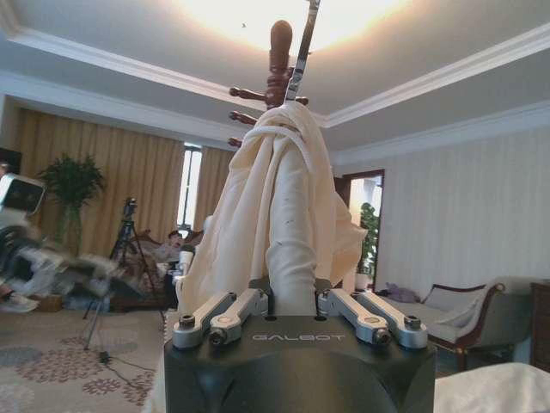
distance from the surface at 351,159 to the surface at 235,37 is roughly 332cm
Straight-line distance, the surface at 45,36 to the surface at 504,333: 481cm.
Relative to the camera, the surface at 351,159 sits at a depth of 558cm.
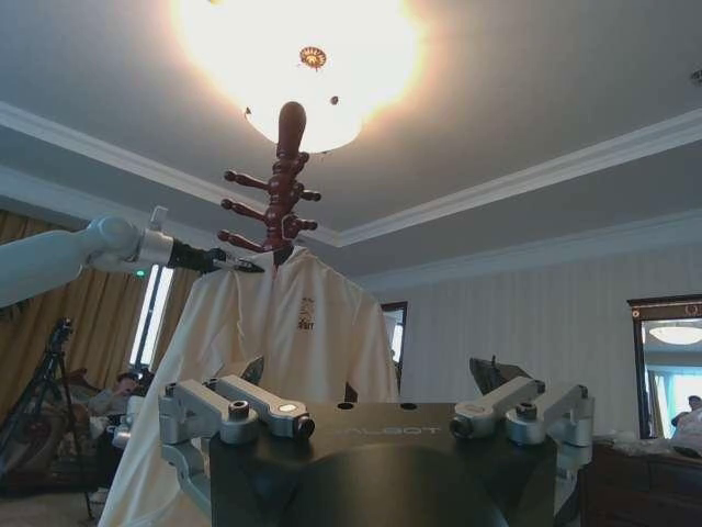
distance from the surface at 81,432 to the surface at 457,148 is roughly 348cm
Straight-line distance, the surface at 41,403 to the surface at 221,108: 234cm.
Relative to the camera, the surface at 457,148 sits at a depth of 285cm.
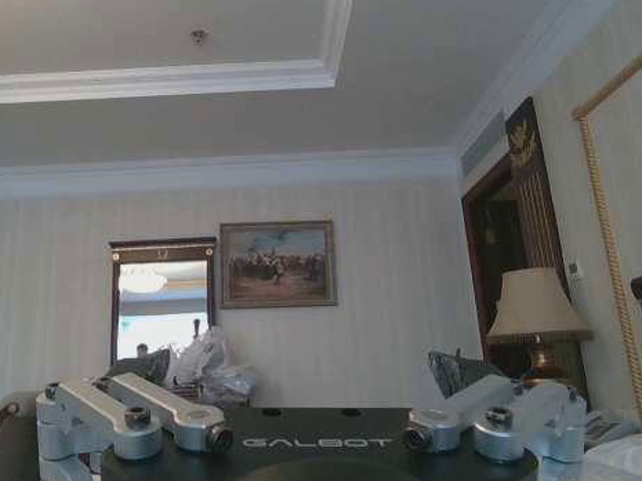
distance from the surface at 275,126 to the surface at 72,128 is roughly 130cm
Straight-line distance, the surface at 580,149 to the surface at 385,84: 113cm.
Relative to the camera, the surface at 385,84 sits at a depth of 316cm.
